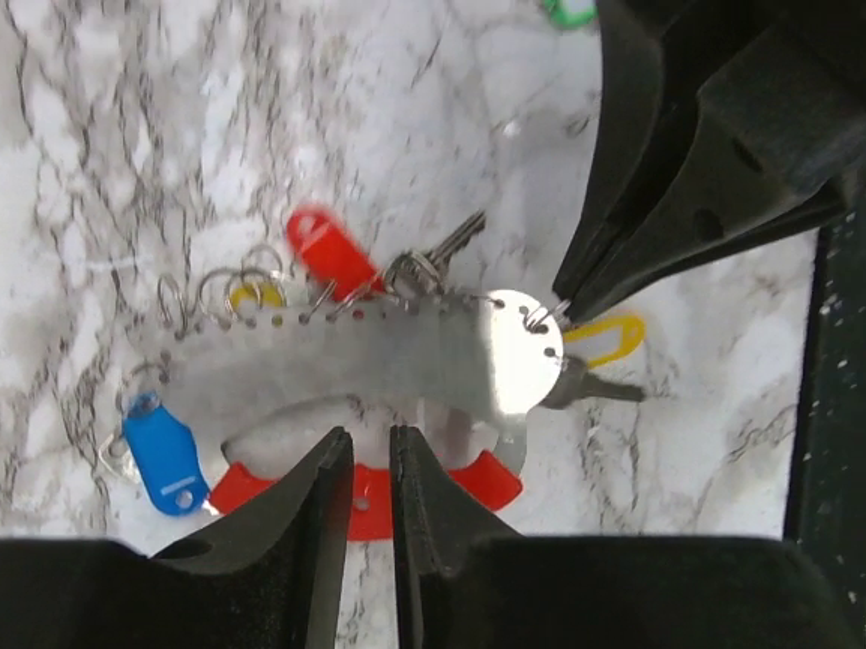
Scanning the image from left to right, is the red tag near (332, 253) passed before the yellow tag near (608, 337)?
yes
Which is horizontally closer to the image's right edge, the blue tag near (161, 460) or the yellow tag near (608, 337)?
the yellow tag
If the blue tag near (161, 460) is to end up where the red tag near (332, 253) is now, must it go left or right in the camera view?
right
